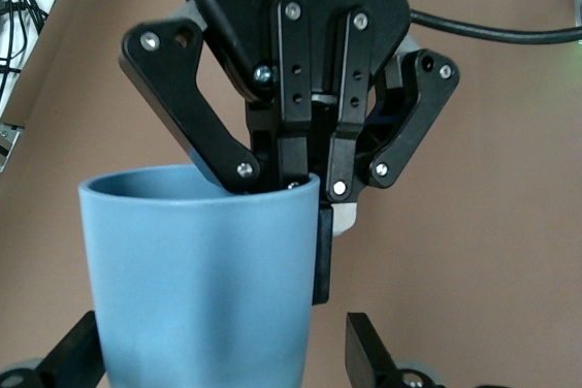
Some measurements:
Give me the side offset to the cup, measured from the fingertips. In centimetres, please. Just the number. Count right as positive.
-0.5
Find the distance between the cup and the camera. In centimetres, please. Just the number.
11.3
